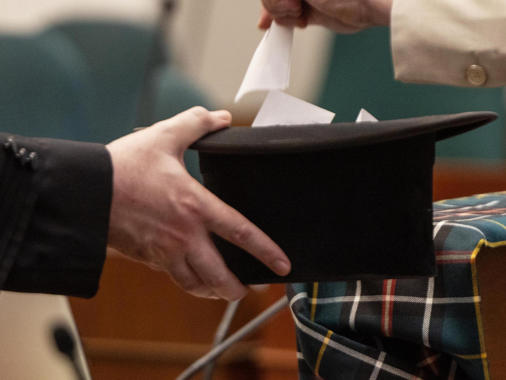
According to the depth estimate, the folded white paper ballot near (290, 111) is 98.4 centimeters from the camera.
